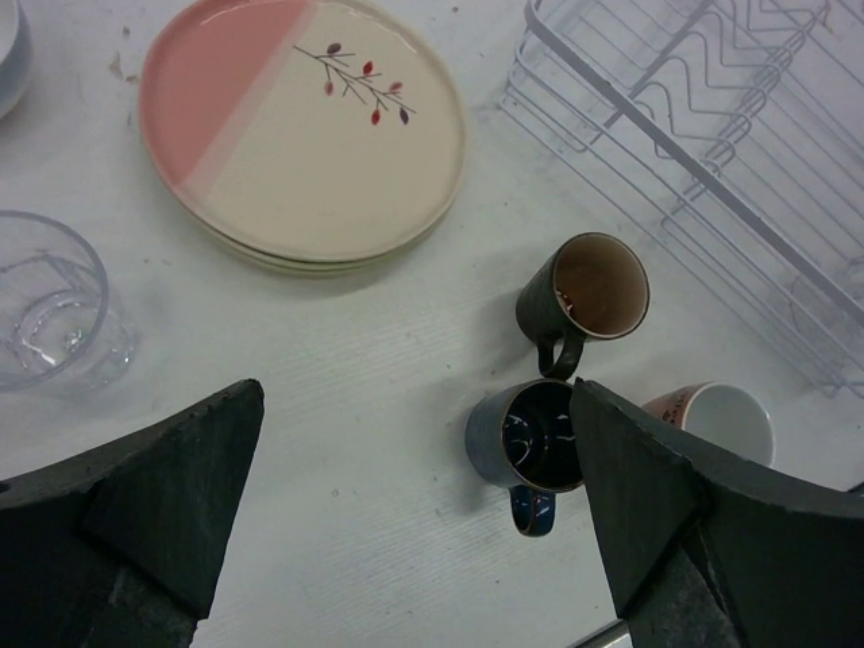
Input: After mirroring the image top-to-bottom, is the brown cup at (x=589, y=293) on the left or right side?
A) left
B) right
Output: B
Input: Measuring the gap starting at the dark blue cup at (x=520, y=439) and ending at the gripper, which direction would the ruler point, from the camera's view, left or right?
A) left
B) right
Output: A
